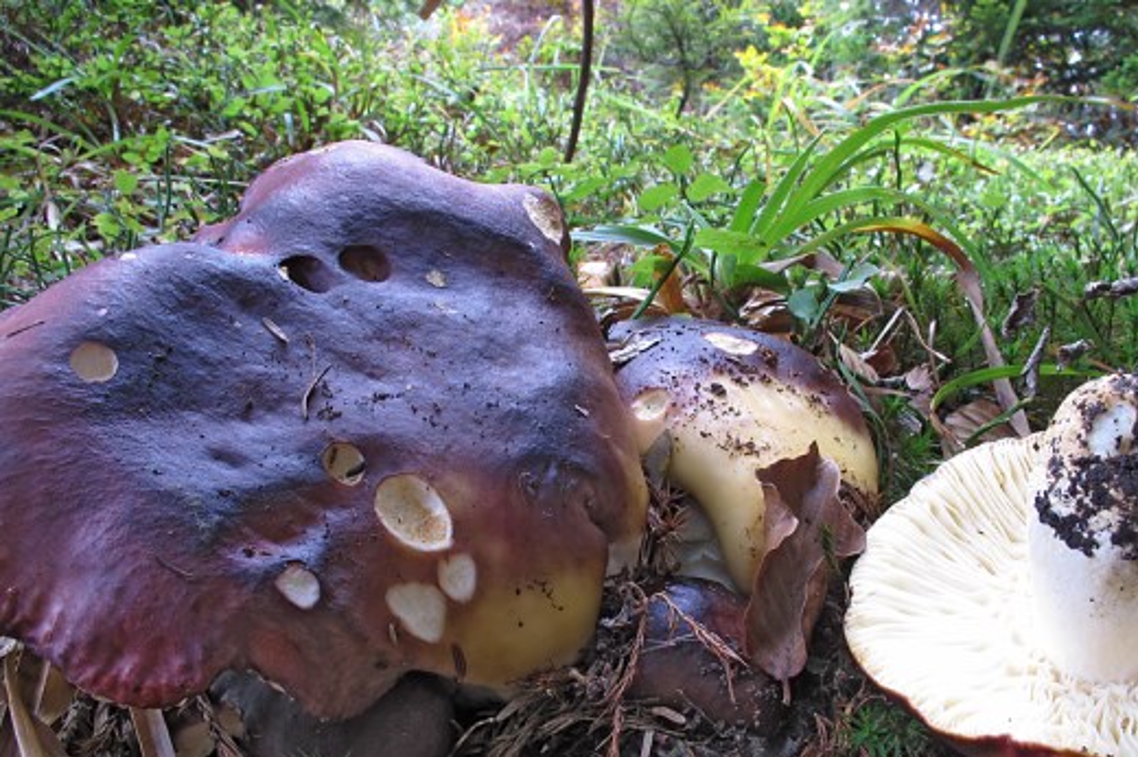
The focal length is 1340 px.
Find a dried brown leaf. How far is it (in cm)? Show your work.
Location: (797, 558)
Edges: (773, 677), (817, 445)
Span in pixels = √((817 - 773)² + (677 - 445)²) = 236 px
True span ≈ 6.0 cm
Depth = focal length · true span / span in pixels = 1340 · 6.0 / 236 = 34.1 cm
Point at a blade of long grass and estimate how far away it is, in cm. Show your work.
Location: (891, 121)
Edges: (788, 198), (1080, 99)
Span in pixels = √((1080 - 788)² + (198 - 99)²) = 308 px
True span ≈ 9.8 cm
Depth = focal length · true span / span in pixels = 1340 · 9.8 / 308 = 42.6 cm
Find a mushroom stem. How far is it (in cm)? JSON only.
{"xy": [1121, 526], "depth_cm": 29.5}
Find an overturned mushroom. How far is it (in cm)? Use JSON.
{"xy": [1082, 604], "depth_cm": 30.1}
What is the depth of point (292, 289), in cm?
32.0
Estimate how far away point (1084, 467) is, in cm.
30.1
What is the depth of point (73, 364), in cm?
28.9
